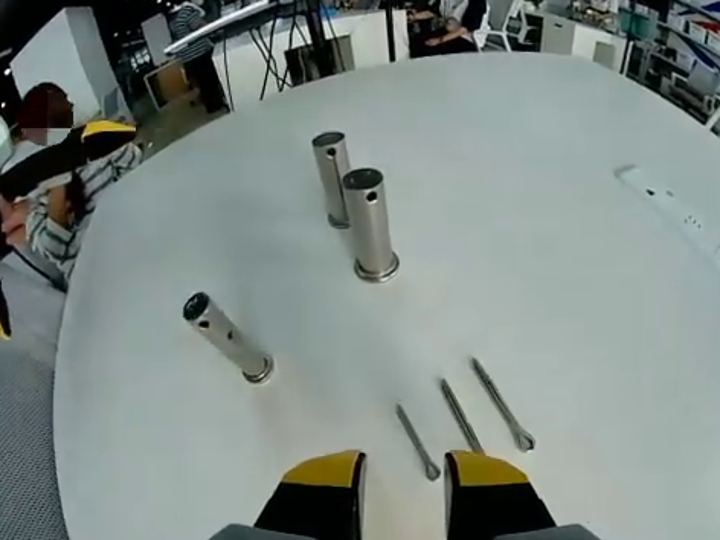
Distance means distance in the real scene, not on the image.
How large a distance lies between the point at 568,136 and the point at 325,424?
14.10 inches

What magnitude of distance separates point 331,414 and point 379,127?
28.4 centimetres

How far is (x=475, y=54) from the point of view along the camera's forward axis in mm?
539

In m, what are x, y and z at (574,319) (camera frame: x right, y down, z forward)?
(0.118, 0.024, 0.150)

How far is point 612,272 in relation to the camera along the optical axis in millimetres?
165

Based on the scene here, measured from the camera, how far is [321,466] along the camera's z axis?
8.6cm

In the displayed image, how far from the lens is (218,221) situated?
257mm

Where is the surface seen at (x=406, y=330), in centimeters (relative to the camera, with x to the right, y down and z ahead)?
(2.4, 3.1, 16.4)

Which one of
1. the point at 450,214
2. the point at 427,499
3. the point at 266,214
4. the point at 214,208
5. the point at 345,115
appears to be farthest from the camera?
the point at 345,115

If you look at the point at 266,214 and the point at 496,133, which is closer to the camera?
the point at 266,214

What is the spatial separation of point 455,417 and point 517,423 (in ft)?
0.098

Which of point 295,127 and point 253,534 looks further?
point 295,127

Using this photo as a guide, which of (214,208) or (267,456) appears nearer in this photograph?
(267,456)

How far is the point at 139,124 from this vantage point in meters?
3.532

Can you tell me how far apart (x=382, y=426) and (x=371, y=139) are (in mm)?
261

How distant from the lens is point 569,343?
0.141 m

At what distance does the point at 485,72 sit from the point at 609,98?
228mm

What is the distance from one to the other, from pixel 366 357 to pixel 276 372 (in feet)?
0.159

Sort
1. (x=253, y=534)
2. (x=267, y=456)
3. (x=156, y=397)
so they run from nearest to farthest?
(x=253, y=534)
(x=267, y=456)
(x=156, y=397)

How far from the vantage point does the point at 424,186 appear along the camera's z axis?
0.787 feet

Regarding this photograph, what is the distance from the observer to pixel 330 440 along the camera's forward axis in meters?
0.133

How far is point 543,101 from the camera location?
1.145ft

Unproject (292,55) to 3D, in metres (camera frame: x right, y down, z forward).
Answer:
(-0.482, -1.466, 1.817)
